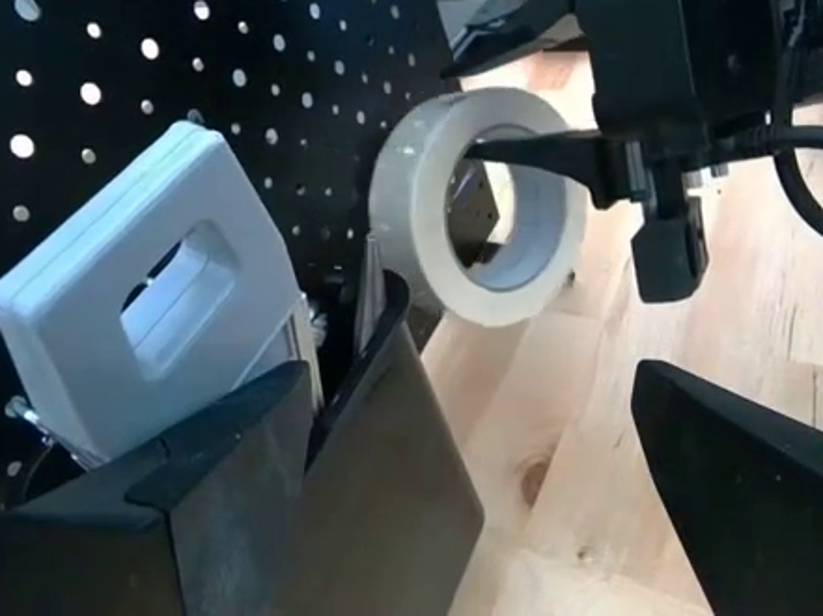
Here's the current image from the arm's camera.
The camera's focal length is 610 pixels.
The displacement from the fingertips to the black box-shaped bin near <396, 482> in the end-effector frame is one inch left, two inches down and two inches forward.
